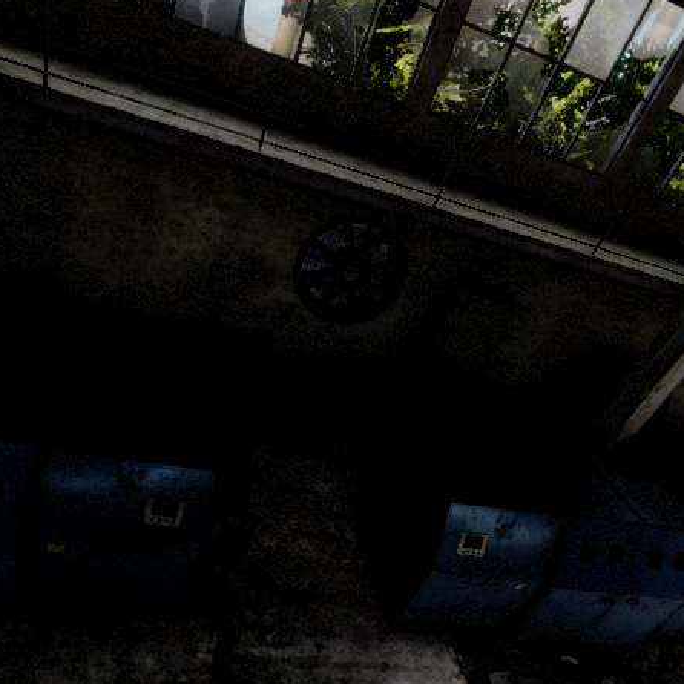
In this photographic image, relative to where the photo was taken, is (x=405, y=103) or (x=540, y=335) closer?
(x=405, y=103)

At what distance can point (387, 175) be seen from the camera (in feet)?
24.6

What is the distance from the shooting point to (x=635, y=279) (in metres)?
7.75

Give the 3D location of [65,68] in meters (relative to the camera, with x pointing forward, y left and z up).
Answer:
(6.31, 3.64, 3.57)

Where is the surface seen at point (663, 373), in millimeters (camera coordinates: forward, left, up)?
(8033, -4985, -515)

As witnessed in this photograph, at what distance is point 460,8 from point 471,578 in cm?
785

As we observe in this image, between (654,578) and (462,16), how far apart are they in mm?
8109

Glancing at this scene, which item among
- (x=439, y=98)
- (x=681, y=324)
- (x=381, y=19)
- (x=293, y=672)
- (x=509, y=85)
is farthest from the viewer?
(x=509, y=85)

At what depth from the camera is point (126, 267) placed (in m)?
8.58

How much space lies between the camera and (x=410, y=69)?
13659mm

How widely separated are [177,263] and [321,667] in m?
6.68

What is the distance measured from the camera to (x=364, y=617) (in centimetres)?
564

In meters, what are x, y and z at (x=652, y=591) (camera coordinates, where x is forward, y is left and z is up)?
(6.12, -3.73, -3.04)

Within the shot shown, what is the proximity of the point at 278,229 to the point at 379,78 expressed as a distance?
7267mm

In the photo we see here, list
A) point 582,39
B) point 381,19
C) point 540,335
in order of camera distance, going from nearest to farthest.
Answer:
1. point 540,335
2. point 381,19
3. point 582,39

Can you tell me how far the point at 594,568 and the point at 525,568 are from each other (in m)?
0.86

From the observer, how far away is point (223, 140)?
18.5 feet

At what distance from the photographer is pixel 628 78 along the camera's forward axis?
18.7m

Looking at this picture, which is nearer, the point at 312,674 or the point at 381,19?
the point at 312,674

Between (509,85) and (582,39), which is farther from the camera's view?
(582,39)

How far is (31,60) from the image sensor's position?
598cm

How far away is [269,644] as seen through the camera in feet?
16.3

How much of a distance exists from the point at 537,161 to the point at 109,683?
961cm
